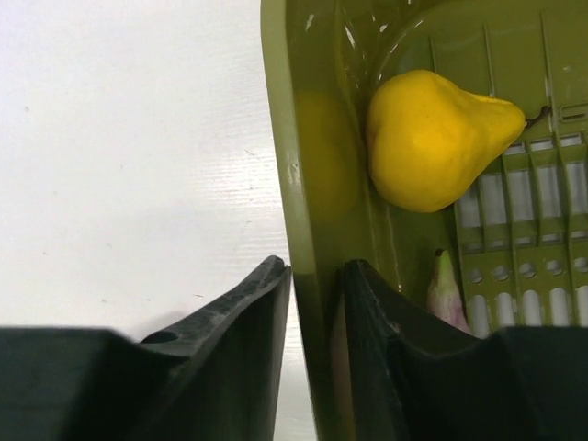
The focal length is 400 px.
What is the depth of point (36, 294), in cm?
35.1
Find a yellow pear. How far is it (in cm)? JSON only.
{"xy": [432, 139], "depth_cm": 18.3}
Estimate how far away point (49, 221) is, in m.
0.342
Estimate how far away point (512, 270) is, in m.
0.247
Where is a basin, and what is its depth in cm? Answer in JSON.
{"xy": [303, 164], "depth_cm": 12.4}
